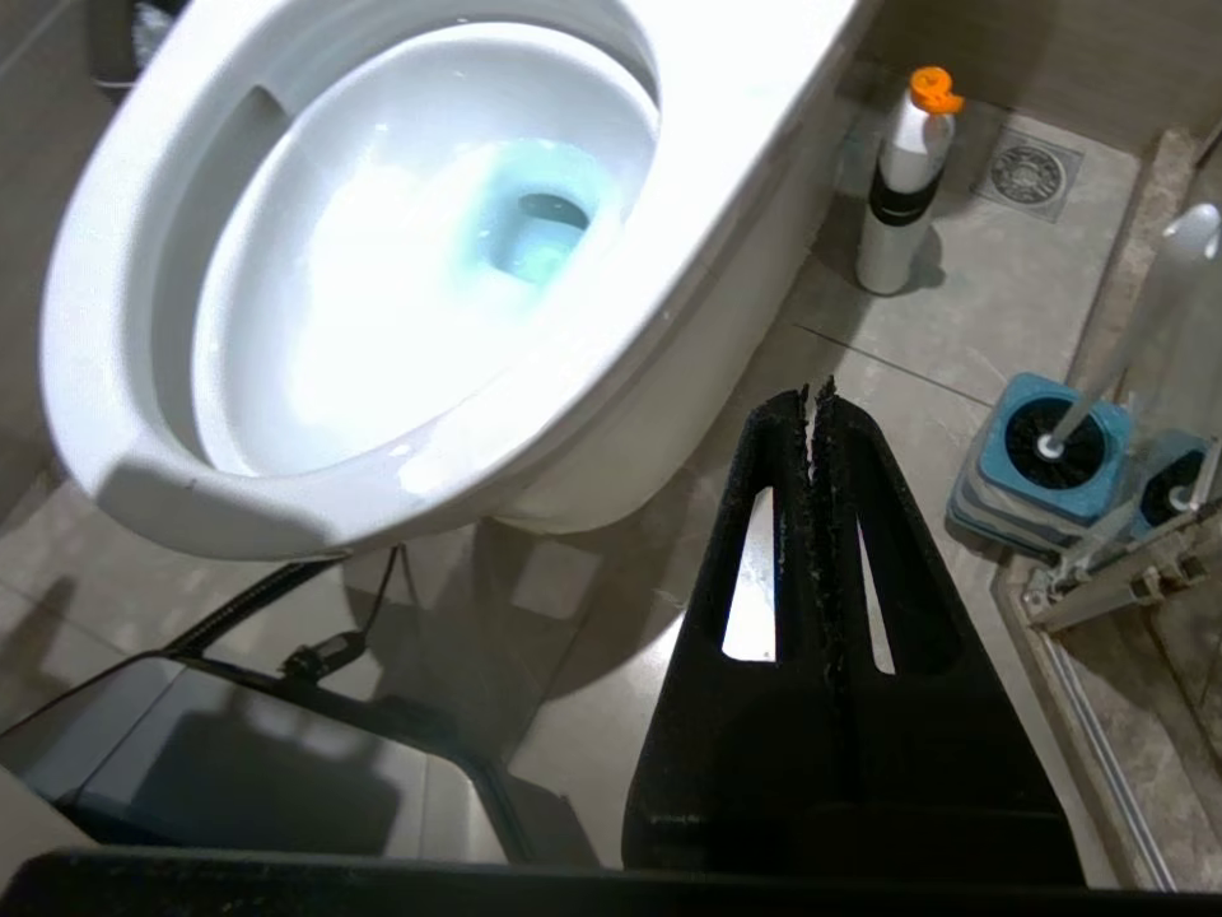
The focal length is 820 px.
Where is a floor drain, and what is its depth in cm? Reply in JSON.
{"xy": [1026, 172], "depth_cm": 93.4}
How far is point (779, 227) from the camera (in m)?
0.763
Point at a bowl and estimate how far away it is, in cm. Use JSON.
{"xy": [112, 292], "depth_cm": 45.7}
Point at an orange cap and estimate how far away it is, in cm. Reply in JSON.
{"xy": [931, 89], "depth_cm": 63.8}
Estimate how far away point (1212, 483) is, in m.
0.455
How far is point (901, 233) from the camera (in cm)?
77.1
